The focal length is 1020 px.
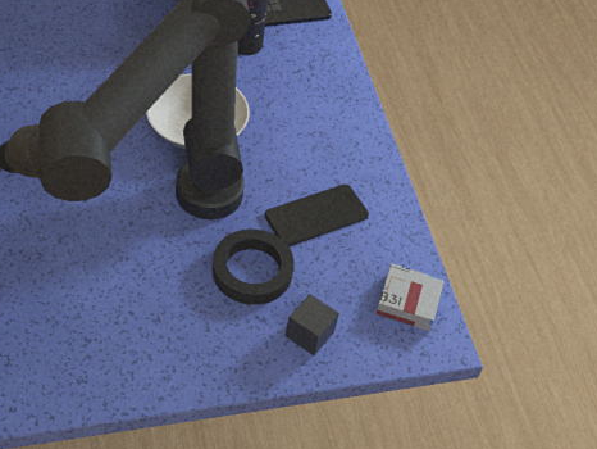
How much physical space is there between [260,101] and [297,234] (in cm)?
27.7

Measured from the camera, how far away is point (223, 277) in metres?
1.38

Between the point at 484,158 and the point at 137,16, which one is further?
the point at 484,158

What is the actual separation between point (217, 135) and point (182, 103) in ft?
0.85

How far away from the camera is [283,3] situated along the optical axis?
5.839 feet

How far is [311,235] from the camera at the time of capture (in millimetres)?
1468

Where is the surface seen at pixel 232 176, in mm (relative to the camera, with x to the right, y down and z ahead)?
(-91, -67, 1416)

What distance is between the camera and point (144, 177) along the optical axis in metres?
1.51

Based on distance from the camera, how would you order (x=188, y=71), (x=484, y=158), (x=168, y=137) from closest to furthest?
1. (x=168, y=137)
2. (x=188, y=71)
3. (x=484, y=158)

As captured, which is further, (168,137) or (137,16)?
(137,16)

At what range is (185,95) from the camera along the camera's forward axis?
1.60m

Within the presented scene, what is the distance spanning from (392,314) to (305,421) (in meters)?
1.01

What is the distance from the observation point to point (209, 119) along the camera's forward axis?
133.9 centimetres

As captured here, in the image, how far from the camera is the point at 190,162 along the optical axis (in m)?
1.39

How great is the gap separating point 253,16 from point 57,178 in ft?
2.11

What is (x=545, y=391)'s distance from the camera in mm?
2469

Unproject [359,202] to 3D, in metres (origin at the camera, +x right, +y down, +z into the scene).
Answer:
(0.090, -0.033, 1.517)
